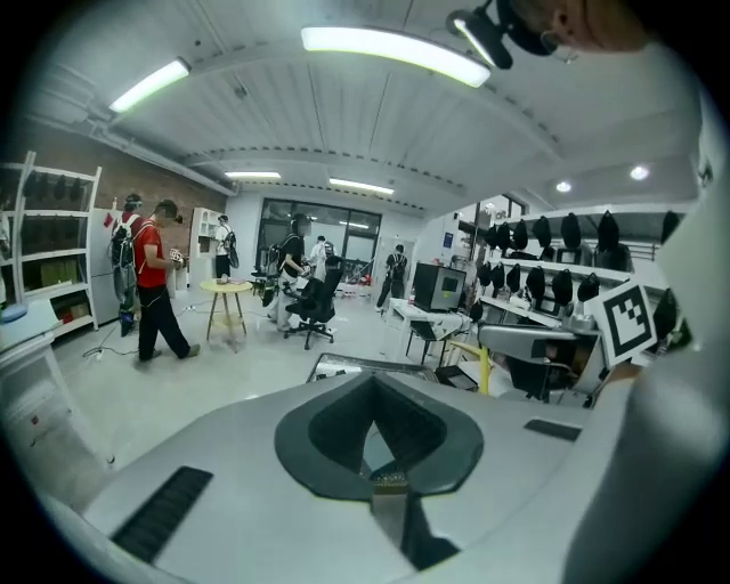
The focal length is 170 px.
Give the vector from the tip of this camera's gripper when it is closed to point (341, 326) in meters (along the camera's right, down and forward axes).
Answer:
(-0.462, 0.568, 2.698)

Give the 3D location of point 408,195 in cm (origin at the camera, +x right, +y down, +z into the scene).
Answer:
(95.4, -225.0, 377.9)

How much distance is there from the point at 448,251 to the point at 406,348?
12.590 ft

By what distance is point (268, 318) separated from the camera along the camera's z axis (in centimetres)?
258.3

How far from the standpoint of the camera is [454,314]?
69.74 inches

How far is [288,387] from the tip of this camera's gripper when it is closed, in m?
1.666

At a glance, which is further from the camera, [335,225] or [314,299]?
[335,225]

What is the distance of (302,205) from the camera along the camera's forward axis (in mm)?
4469

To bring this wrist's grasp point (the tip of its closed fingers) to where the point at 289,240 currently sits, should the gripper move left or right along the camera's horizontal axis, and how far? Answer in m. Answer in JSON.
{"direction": "left", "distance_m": 1.027}

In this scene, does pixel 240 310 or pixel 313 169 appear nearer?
pixel 240 310

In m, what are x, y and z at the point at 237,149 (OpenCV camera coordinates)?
(-2.349, -2.506, 2.129)

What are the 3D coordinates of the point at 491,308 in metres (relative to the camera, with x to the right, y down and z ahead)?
(1.384, 0.217, 1.717)

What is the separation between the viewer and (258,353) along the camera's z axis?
169.8 cm

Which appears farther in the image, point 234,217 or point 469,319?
point 234,217

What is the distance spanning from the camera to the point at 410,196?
3.808m

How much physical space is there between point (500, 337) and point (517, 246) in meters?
1.720

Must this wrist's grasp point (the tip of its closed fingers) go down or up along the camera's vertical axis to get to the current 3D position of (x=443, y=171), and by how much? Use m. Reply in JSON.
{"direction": "up", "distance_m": 2.044}

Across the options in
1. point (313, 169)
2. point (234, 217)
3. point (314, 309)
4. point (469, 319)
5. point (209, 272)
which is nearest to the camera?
point (469, 319)

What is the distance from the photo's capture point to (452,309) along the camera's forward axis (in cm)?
177.3

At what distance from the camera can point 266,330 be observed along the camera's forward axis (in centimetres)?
221.7

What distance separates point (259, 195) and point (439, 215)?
5.033m

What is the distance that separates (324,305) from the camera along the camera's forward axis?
204.6 cm

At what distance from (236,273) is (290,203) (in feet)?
8.419

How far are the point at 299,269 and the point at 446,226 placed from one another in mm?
4605

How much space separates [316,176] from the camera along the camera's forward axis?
343.0 centimetres

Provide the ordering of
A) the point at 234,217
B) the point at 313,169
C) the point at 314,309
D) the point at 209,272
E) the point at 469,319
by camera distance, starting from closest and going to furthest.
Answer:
1. the point at 469,319
2. the point at 314,309
3. the point at 313,169
4. the point at 209,272
5. the point at 234,217

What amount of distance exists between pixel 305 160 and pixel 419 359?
11.712 feet
